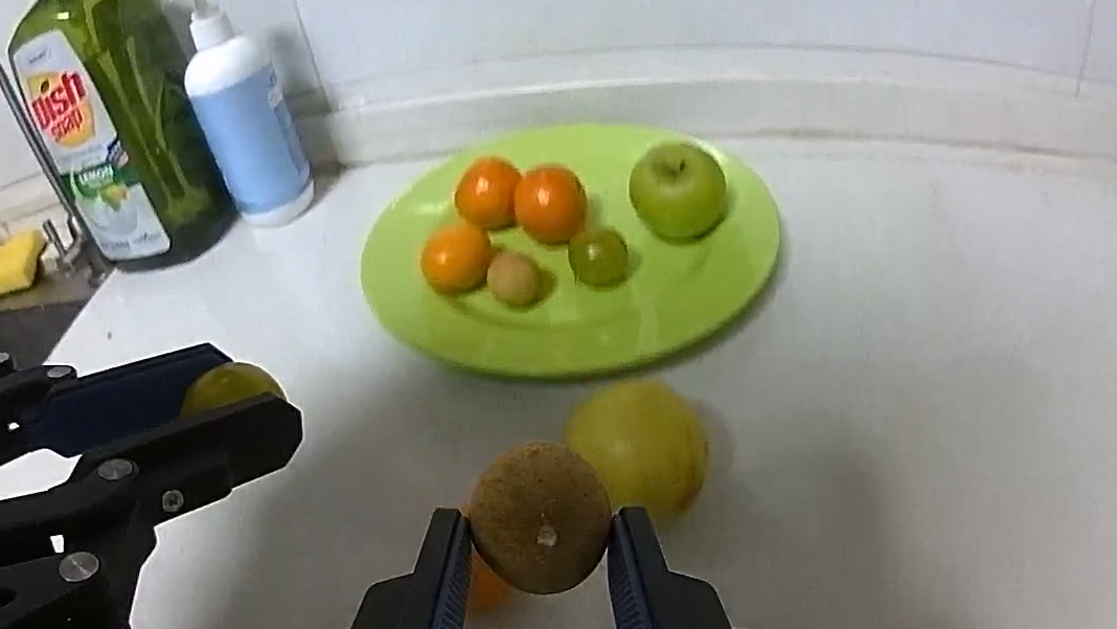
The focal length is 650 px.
Query: Is the list [the brown rough-skinned fruit at (538, 509), the soap bottle at (235, 93)] already sorted by image x from smallest to largest, with x growing rightward?
Result: no
Query: Were the soap bottle at (235, 93) swapped with the yellow fruit at (642, 437), would the soap bottle at (235, 93) move toward the right side of the frame?
Result: yes
Query: If I drag the green bottle at (96, 50) straight away from the yellow fruit at (642, 437), which way does it move in the image, right or left?
Result: left
Query: A helper must lay a rope straight from the camera to one object. Which requires the shortest rope, the green bottle at (96, 50) or the yellow fruit at (642, 437)?
Result: the yellow fruit
Query: Stretching a string straight from the camera to each, which of the soap bottle at (235, 93) or the brown rough-skinned fruit at (538, 509) needs less string?
Result: the brown rough-skinned fruit
